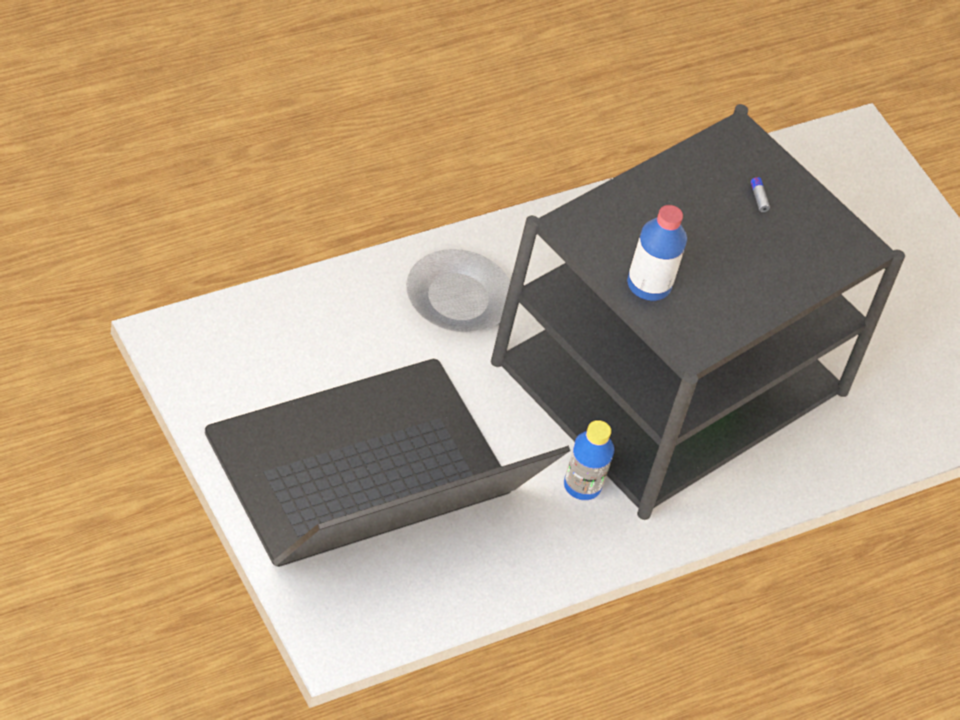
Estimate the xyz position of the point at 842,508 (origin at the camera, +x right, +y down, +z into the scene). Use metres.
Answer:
(0.497, 0.203, 3.866)

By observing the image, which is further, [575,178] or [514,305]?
[575,178]

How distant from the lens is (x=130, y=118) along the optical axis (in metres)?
5.355

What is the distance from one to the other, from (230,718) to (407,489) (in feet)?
3.152

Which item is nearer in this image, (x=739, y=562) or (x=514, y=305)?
(x=514, y=305)

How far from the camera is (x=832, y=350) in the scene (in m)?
4.041

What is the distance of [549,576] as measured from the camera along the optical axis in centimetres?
371.7

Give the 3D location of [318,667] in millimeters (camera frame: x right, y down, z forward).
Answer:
(-205, 390, 3574)

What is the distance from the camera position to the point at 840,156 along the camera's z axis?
14.067 ft

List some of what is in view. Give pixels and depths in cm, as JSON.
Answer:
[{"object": "plate", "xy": [458, 290], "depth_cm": 399.7}, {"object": "bottle", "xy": [589, 462], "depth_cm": 373.9}]

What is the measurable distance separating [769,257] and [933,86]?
213.9 centimetres

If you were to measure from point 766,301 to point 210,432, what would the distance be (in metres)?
0.758

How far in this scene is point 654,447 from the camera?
386.0 cm

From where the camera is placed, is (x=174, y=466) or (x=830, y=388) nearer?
(x=830, y=388)

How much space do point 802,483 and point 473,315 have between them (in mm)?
517

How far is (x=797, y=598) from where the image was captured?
4894 mm

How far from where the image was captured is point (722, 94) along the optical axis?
564.2cm

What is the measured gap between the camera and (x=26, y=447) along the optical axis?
4.842 metres
